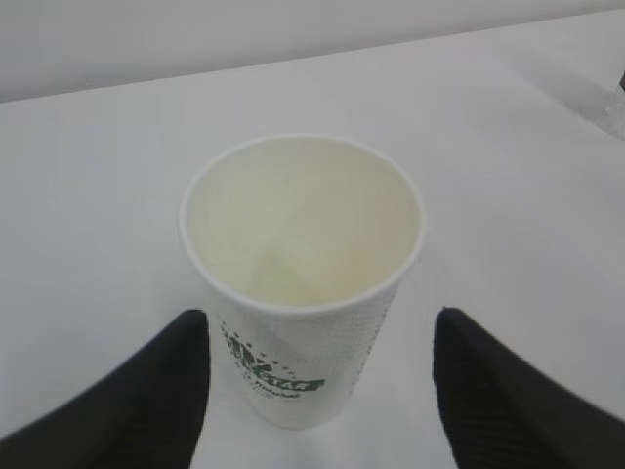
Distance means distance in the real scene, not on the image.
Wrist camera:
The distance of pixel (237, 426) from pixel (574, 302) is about 20.1cm.
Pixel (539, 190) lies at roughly 35.5cm from the camera.
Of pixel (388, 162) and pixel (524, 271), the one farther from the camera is pixel (524, 271).
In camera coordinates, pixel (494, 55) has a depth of 51.4cm.
